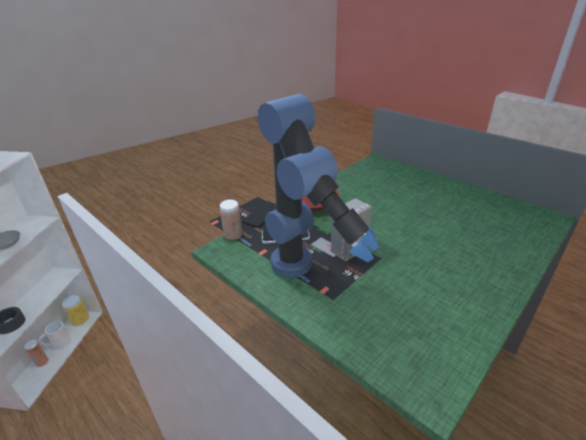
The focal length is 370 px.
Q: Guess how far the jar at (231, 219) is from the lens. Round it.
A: 119 centimetres
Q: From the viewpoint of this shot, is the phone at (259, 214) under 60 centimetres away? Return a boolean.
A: false
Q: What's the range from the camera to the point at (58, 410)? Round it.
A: 158 centimetres
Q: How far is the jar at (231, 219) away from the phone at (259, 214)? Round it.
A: 18 centimetres
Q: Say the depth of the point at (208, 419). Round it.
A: 75 centimetres
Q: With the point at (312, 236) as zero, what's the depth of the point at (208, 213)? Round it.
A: 158 centimetres
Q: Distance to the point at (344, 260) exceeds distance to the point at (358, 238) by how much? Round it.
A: 34 centimetres
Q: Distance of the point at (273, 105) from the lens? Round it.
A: 82 centimetres
